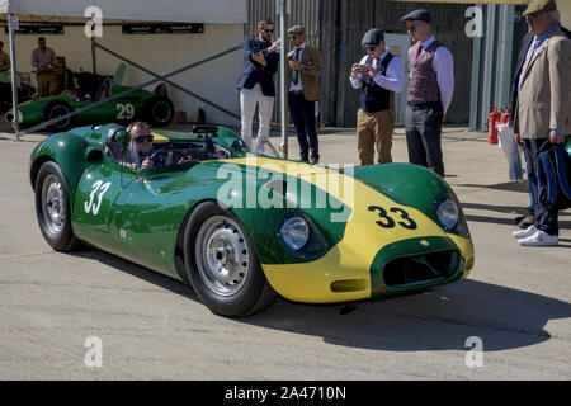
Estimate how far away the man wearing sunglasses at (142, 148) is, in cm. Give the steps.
Opposite edges: (139, 121), (141, 168)
Physical size ≈ 33.2 cm
Apparent size = √((141 - 139)² + (168 - 121)²) = 47 px
Focal length ≈ 760 px
Distance = focal length × physical size / apparent size = 760 × 33.2 / 47 = 536.9 cm
